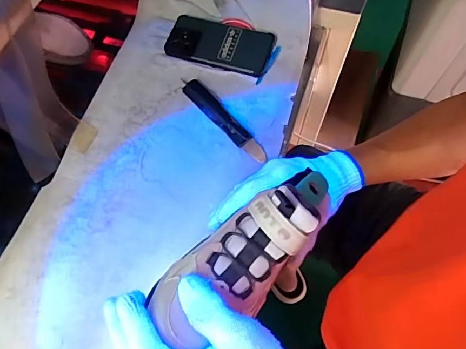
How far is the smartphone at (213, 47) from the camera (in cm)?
61.9
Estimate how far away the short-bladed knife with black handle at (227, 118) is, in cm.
56.5
